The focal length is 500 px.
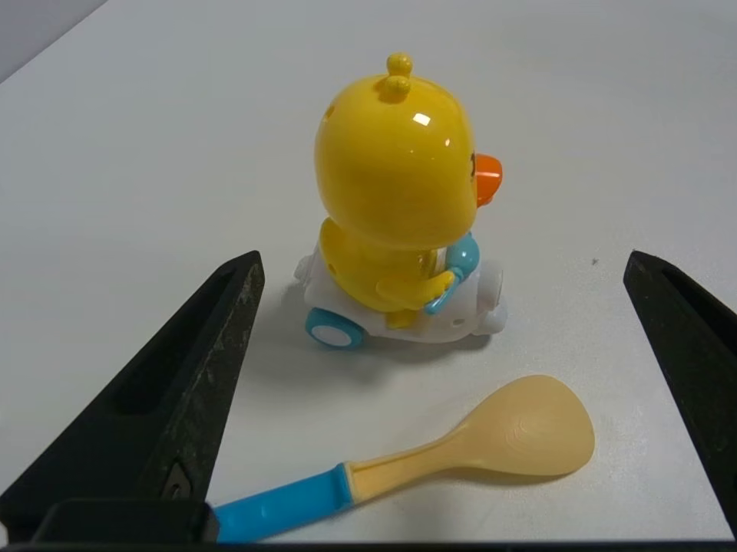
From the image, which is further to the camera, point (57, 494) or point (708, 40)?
point (708, 40)

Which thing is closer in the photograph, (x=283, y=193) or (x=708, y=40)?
(x=283, y=193)

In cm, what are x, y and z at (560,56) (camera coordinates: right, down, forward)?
(13.8, -15.9, 34.6)

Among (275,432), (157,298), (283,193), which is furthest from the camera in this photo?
(283,193)

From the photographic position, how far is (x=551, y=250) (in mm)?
256

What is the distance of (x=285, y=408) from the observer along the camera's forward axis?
21.6cm

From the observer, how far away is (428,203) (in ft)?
0.464

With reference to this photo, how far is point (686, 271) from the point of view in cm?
24.7

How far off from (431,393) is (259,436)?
7.5 cm

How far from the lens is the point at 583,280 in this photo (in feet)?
0.806

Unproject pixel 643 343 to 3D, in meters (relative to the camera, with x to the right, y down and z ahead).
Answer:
(0.131, 0.032, 0.226)

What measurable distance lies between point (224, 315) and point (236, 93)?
0.908ft

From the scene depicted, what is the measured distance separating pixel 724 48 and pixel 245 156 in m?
0.361

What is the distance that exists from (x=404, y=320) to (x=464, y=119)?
0.089 m

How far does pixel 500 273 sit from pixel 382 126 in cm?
8.9

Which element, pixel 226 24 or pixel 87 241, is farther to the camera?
pixel 226 24

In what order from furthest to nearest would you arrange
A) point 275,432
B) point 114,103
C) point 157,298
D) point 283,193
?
point 114,103, point 283,193, point 157,298, point 275,432

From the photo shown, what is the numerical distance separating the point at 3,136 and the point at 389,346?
0.920 feet

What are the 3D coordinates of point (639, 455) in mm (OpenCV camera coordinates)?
(113, 75, 198)

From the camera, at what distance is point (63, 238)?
0.272 m

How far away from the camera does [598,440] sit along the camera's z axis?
202mm

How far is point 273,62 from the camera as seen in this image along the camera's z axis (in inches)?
13.84

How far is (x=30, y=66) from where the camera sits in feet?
1.177
